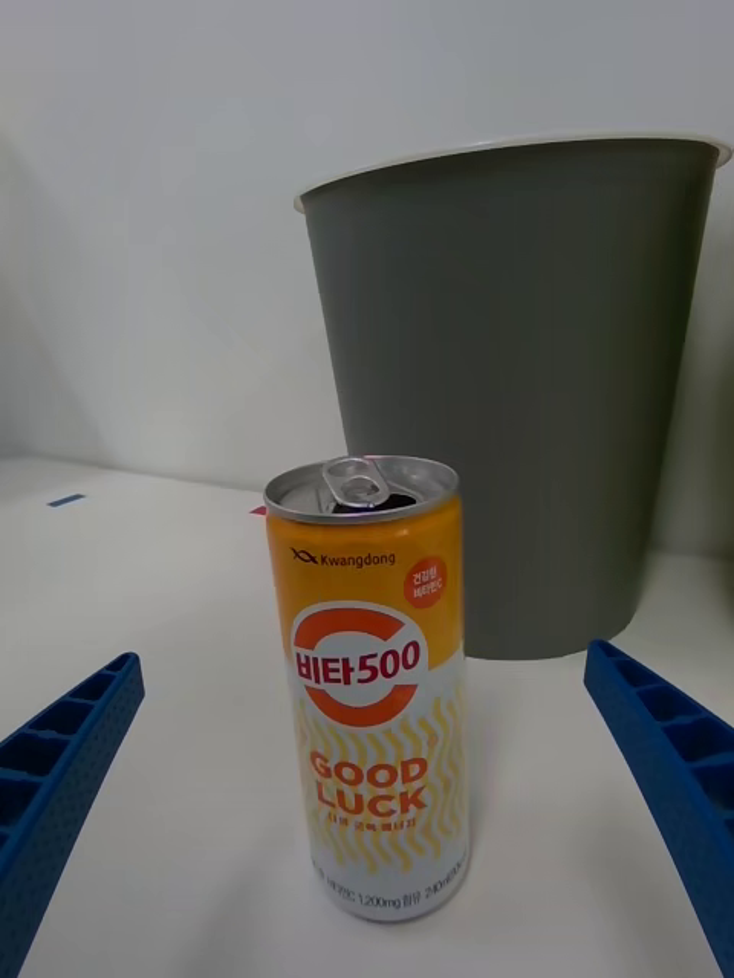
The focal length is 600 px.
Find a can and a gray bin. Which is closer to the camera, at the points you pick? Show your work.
Can: at (370, 589), depth ≈ 14.2 cm
Gray bin: at (543, 330), depth ≈ 23.6 cm
Compare the depths: 14.2 < 23.6
Closer: can
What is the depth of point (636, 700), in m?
0.121
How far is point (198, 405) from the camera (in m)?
0.611
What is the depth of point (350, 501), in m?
0.151
